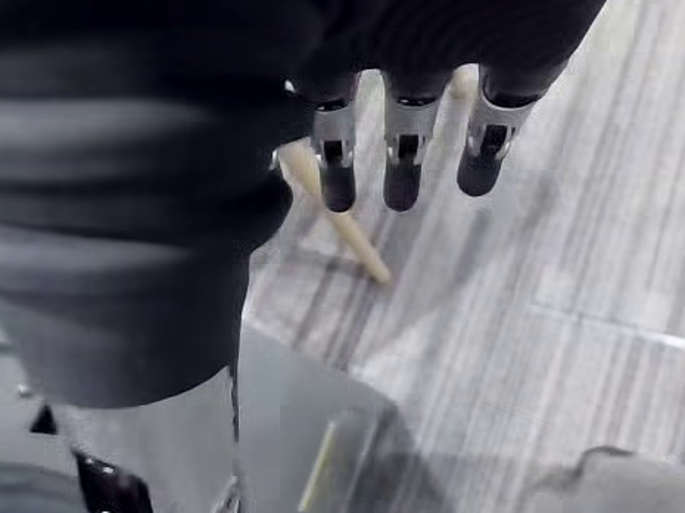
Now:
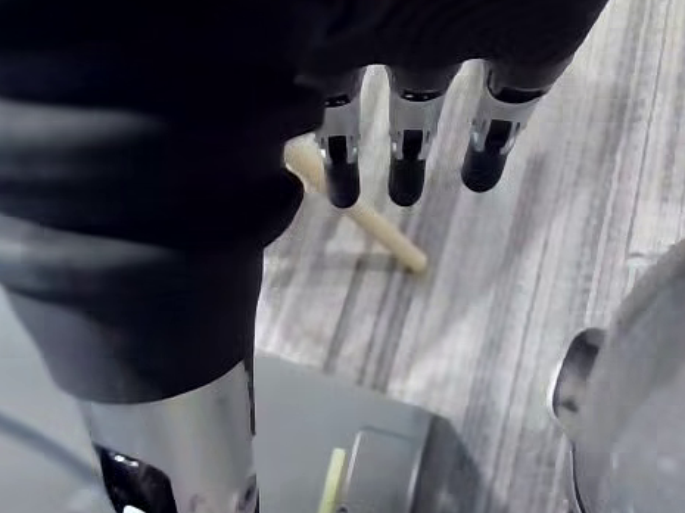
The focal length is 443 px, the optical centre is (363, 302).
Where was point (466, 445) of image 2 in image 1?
[405, 421]
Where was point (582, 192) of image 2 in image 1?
[511, 248]
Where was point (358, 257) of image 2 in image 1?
[330, 259]
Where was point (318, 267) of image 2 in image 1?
[292, 260]
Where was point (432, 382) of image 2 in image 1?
[384, 372]
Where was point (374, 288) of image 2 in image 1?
[342, 288]
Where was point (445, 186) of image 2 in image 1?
[410, 215]
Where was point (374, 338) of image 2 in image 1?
[339, 330]
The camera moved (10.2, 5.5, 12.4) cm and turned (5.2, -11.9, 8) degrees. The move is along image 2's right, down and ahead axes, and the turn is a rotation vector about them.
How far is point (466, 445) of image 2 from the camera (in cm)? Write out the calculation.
Same point in image 1: (405, 421)
Lens distortion: small
With the camera's turn undone = (405, 421) rotated by (-5.2, 11.9, -8) degrees = (524, 458)
Shift in x = 524 - 466 = 58 px
Pixels from centre = 524 - 363 = 161 px
Depth = (focal length * move right - pixels from centre * move ahead) / shift = (443 * 10.2 - 161 * 12.4) / 58 = (4518.6 - 1996.4) / 58 = 2522.2 / 58 = 43.5 cm
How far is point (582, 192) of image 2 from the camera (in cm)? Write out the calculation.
Same point in image 1: (511, 248)
Lens distortion: small
With the camera's turn undone = (511, 248) rotated by (-5.2, 11.9, -8) degrees = (613, 257)
Shift in y = 257 - 192 = 65 px
Pixels from centre = 257 - 302 = -45 px
Depth = (focal length * move down - pixels from centre * move ahead) / shift = (443 * 5.5 - (-45) * 12.4) / 65 = (2436.5 - (-558)) / 65 = 2994.5 / 65 = 46.1 cm
